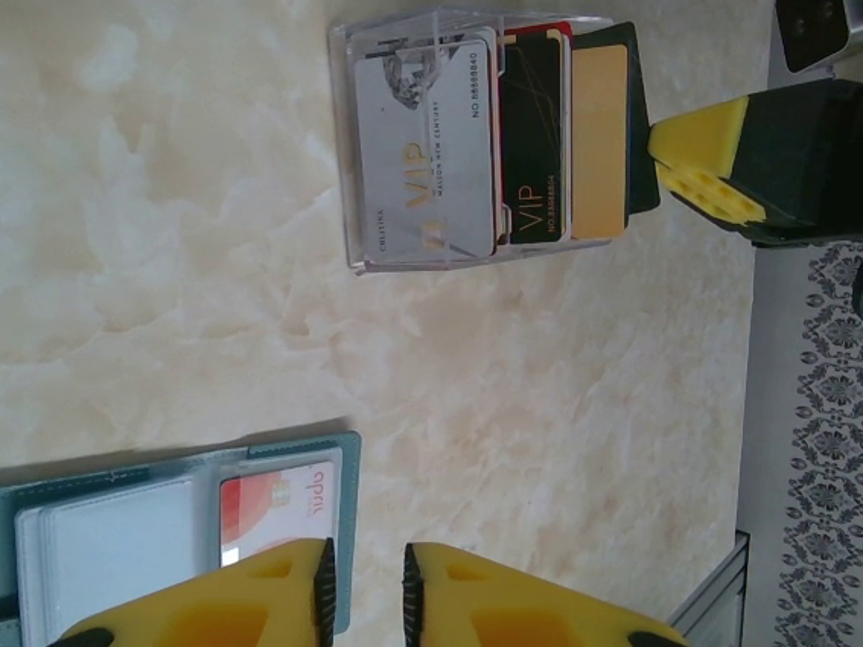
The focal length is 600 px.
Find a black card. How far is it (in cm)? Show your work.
Pixel: (533, 55)
Edges: (531, 32), (531, 242)
Apparent size = 242 - 32 = 210 px
True size ≈ 8.9 cm
Distance = focal length × true size / apparent size = 600 × 8.9 / 210 = 25.4 cm
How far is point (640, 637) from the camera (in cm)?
6.2
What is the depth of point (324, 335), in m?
0.28
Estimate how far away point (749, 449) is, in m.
0.66
